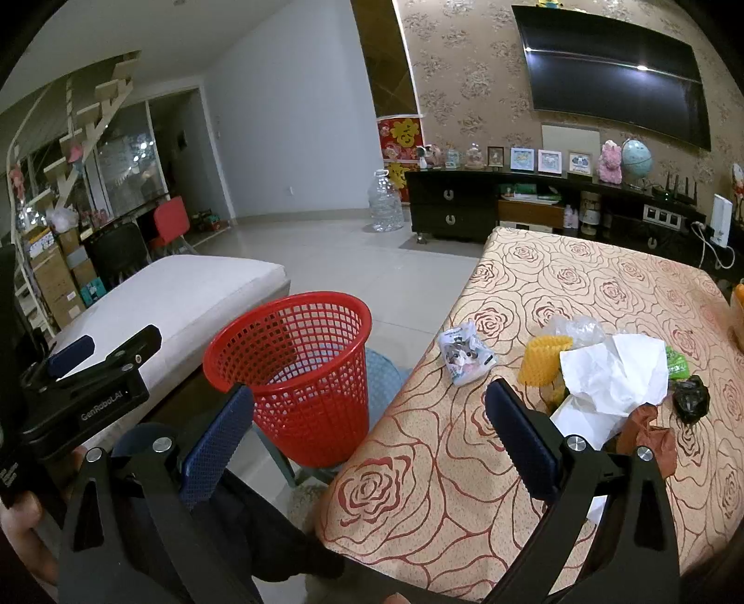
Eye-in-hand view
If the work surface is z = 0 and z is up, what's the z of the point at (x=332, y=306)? Its height is 0.037 m.
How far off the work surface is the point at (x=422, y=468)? Its height is 0.000 m.
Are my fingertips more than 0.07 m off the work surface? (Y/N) Y
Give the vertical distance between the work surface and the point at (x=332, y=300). Its height is 0.046 m.
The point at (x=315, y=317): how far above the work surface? It's 0.018 m up.
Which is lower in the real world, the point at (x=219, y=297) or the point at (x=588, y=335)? It's the point at (x=219, y=297).
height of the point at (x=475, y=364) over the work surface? Its height is 0.022 m.
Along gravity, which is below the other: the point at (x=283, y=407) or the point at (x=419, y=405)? The point at (x=419, y=405) is lower.
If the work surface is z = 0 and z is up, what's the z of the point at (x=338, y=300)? Its height is 0.048 m.
